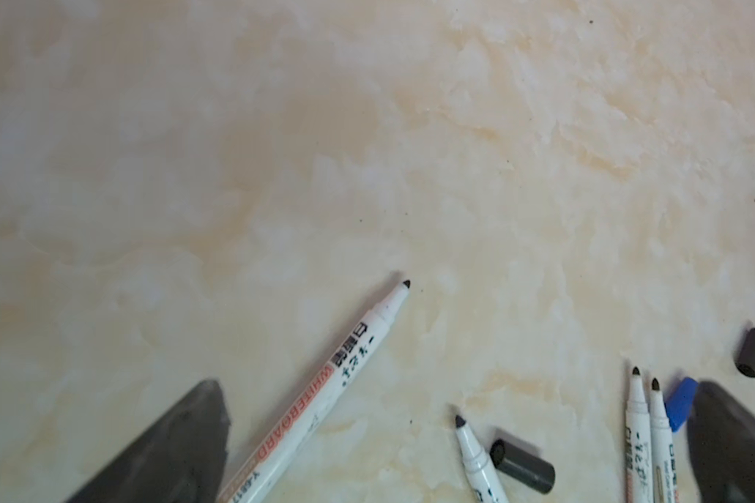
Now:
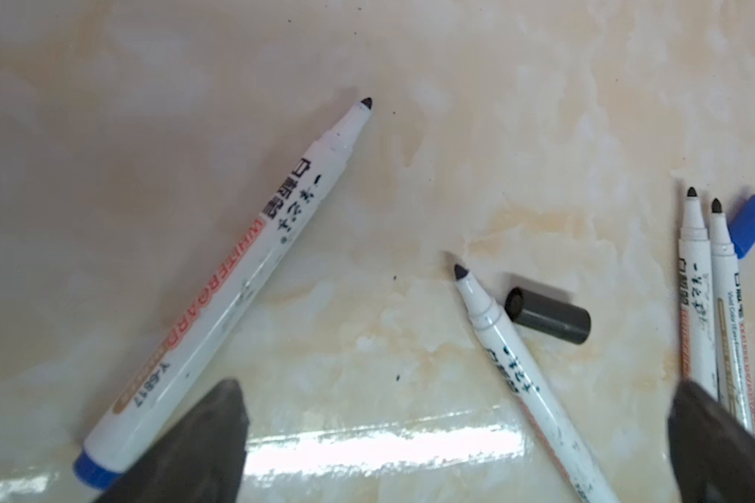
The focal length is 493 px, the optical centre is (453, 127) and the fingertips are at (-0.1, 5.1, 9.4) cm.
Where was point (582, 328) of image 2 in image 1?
[548, 480]
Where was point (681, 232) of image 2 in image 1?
[627, 404]
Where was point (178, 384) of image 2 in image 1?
[262, 490]
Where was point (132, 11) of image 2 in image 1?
[266, 210]
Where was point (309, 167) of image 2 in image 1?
[366, 330]
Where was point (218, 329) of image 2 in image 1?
[294, 450]
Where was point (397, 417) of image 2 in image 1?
out of view
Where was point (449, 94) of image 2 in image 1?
[461, 279]
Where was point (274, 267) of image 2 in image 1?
[333, 404]
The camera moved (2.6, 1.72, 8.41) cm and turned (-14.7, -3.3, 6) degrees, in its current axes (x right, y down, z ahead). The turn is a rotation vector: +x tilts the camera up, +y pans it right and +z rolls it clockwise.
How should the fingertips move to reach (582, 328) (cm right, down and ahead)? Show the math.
Match in image 1: (548, 480)
Lens distortion: small, but non-square pixels can throw off triangulation
Depth ≈ 19.8 cm
Right of the camera ≈ 5.2 cm
Down from the camera ≈ 7.5 cm
Offset = (right, down, depth) − fingertips = (5.2, 7.5, 19.8) − (-0.1, 5.1, 9.4) = (5.3, 2.4, 10.4) cm
Between the fingers? no
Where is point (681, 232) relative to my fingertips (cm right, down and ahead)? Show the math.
Match in image 1: (627, 404)
Lens distortion: small
With the camera's turn undone = (627, 404) rotated by (14.7, 3.3, -6) degrees = (661, 241)
Parallax in x = 661 − 681 = -20 px
Pixels from centre = 661 − 453 = 208 px
Depth = (focal length × move right − pixels from centre × move ahead) / parallax = (493 × 2.6 − 208 × 8.41) / (-20) = (1281.8 − 1749.28) / (-20) = -467.48 / (-20) = 23.4 cm
Right of the camera ≈ 10.9 cm
Down from the camera ≈ 4.7 cm
Offset = (right, down, depth) − fingertips = (10.9, 4.7, 23.4) − (-0.1, 5.1, 9.4) = (11.0, -0.4, 14.0) cm
Between the fingers? no
